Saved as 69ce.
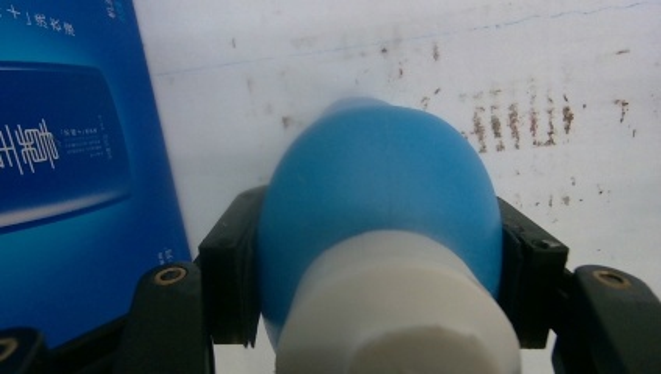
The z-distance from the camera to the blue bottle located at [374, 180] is seven centimetres.
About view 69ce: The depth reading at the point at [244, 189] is twenty-three centimetres.
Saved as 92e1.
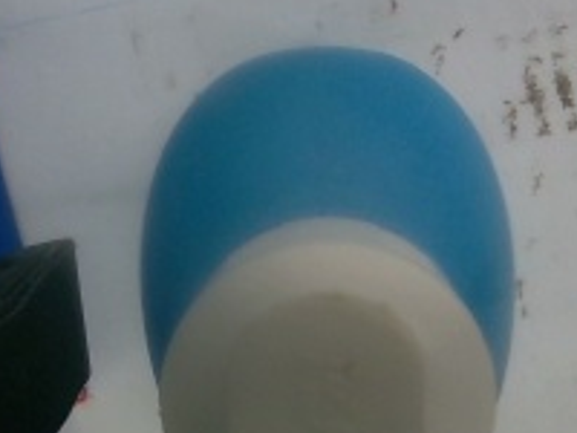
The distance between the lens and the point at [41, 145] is twenty-five centimetres.
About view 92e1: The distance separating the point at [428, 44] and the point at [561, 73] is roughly five centimetres.
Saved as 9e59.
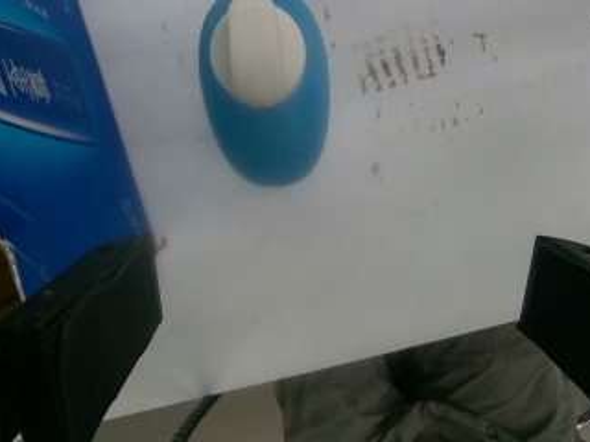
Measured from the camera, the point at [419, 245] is thirty-four centimetres away.
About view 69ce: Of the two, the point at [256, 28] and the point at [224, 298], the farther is the point at [256, 28].
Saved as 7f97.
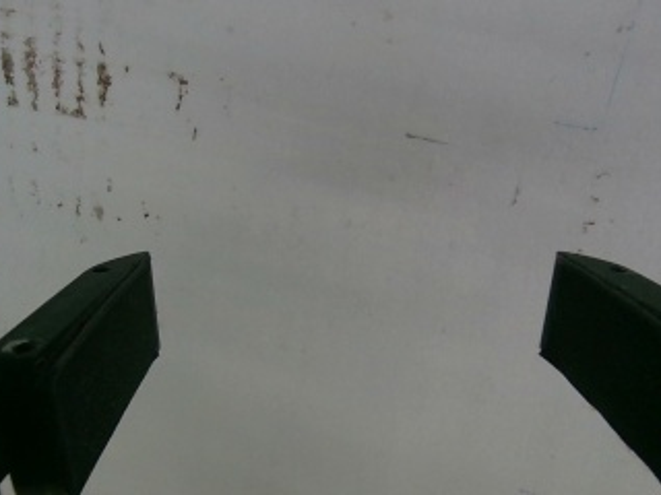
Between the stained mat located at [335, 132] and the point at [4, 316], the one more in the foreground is the stained mat located at [335, 132].
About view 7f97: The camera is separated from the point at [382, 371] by nineteen centimetres.
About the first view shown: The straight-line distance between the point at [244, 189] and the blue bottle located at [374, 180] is seventeen centimetres.
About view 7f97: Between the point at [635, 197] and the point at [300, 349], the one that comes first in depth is the point at [635, 197].
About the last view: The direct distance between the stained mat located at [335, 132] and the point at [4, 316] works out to eighteen centimetres.
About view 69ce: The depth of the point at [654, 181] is twenty-two centimetres.
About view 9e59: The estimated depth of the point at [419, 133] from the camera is thirty-three centimetres.
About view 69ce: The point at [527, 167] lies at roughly twenty-two centimetres from the camera.
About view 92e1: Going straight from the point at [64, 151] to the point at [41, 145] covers one centimetre.
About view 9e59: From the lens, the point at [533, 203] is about thirty-four centimetres away.
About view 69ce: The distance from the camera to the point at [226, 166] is twenty-three centimetres.
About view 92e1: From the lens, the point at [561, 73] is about twenty-three centimetres away.
